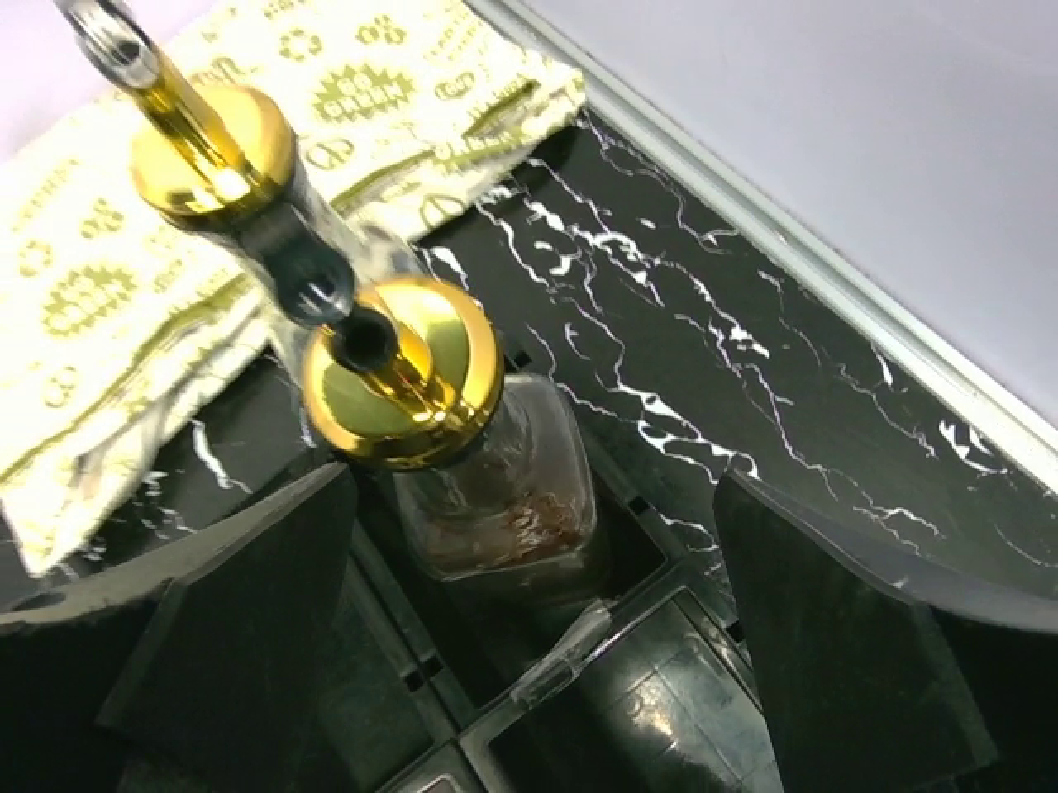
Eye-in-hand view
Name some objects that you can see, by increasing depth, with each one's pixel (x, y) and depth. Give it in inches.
- glass bottle with gold cap: [222, 164]; 5.2 in
- glass bottle with gold cap: [493, 483]; 6.3 in
- black plastic tray: [419, 671]; 10.7 in
- yellow patterned cloth: [118, 324]; 16.5 in

